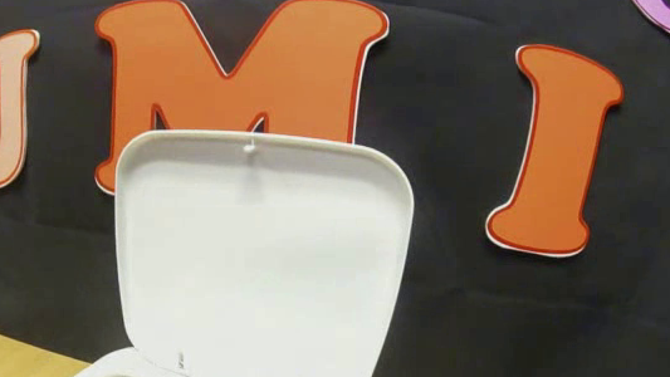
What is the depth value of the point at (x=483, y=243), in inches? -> 18.6 inches
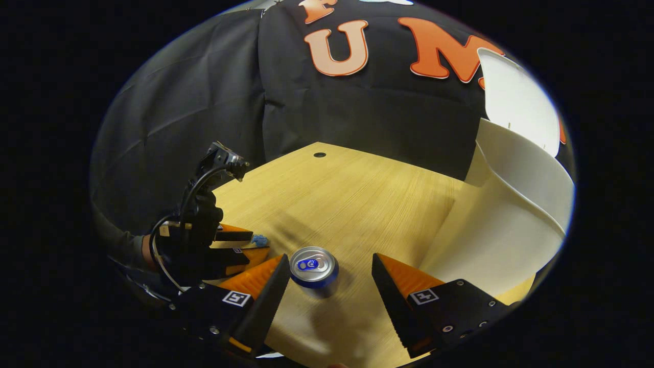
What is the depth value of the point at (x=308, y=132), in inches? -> 29.7 inches
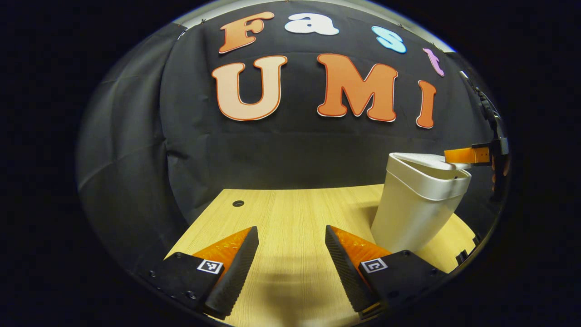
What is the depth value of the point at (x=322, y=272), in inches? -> 11.0 inches
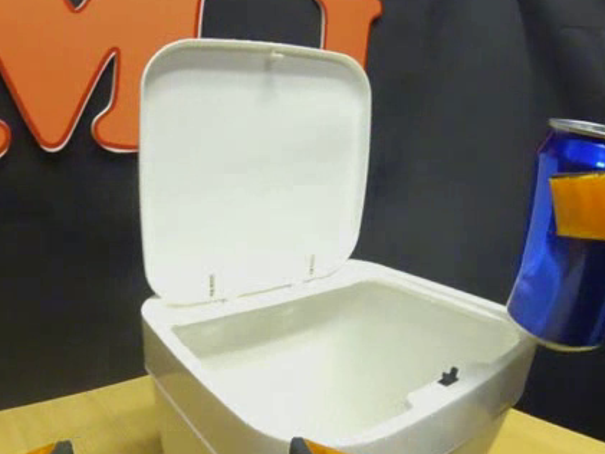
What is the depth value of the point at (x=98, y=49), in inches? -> 16.9 inches
